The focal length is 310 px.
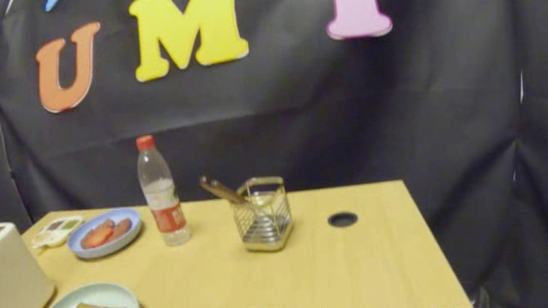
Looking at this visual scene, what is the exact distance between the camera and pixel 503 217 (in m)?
0.709

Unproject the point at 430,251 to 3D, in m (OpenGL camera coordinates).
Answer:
(0.226, -0.167, -0.395)

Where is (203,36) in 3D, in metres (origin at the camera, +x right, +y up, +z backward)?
(-0.217, 0.371, -0.792)

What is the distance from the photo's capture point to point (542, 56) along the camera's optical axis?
0.476m

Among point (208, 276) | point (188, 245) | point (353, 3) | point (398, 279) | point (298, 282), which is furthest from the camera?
point (353, 3)

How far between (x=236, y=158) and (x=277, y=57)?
0.325 metres

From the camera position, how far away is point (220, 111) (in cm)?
83.2

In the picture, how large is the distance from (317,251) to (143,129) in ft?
2.225

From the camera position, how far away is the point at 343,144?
80.8 cm

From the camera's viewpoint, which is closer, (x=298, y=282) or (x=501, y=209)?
(x=298, y=282)

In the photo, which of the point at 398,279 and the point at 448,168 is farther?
the point at 448,168

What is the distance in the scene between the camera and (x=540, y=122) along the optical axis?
0.529 m

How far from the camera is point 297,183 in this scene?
85.6 cm

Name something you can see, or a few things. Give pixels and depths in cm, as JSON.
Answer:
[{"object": "worktop", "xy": [351, 269], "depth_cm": 40.3}]

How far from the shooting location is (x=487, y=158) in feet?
2.279

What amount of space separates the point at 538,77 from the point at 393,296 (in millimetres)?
660

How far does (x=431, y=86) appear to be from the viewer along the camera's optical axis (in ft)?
2.349

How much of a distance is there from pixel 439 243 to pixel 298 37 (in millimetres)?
809
